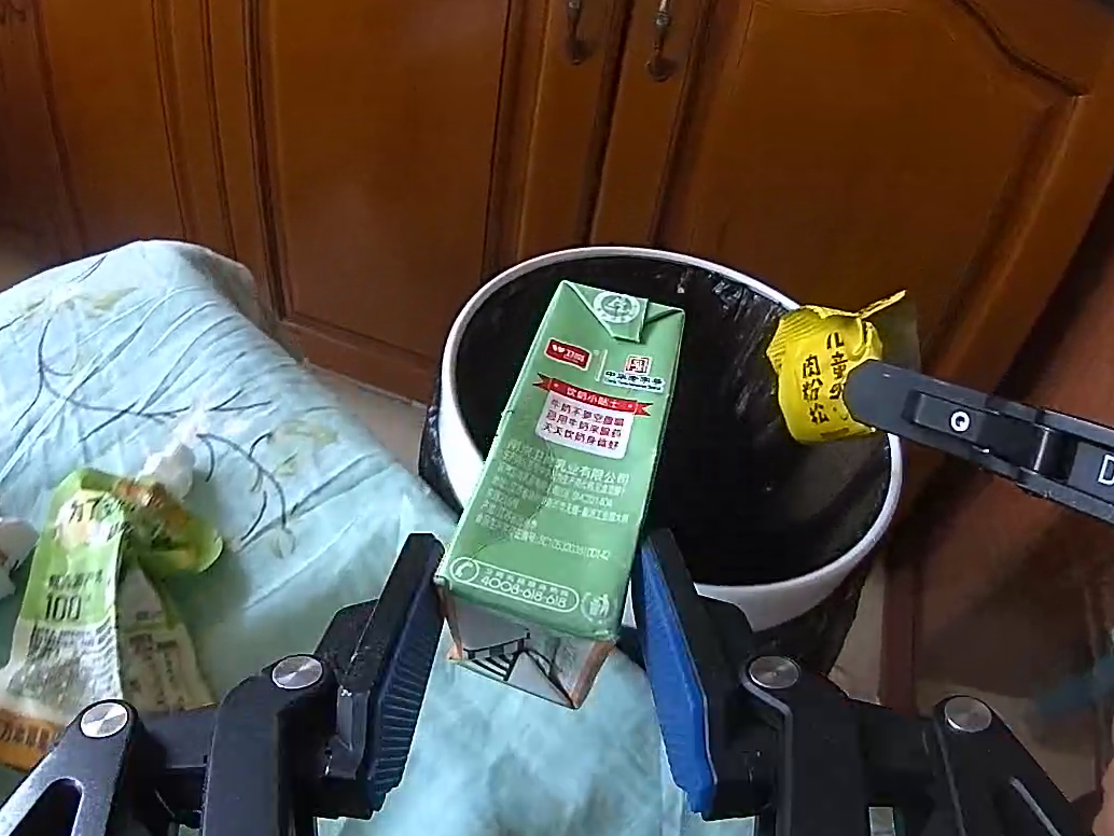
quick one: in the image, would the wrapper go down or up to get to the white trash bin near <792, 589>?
Down.
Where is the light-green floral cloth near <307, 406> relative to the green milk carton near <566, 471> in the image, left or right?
Left.
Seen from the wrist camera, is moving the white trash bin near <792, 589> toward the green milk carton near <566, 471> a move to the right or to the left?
Left.
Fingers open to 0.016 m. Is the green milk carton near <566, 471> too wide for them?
Yes.
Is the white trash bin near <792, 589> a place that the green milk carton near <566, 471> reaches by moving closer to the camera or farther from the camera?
Farther.
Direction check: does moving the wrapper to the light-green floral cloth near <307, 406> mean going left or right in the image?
Left.
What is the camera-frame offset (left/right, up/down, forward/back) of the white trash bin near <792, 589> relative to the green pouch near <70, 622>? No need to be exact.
0.23 m right, 0.01 m up and 0.04 m forward.
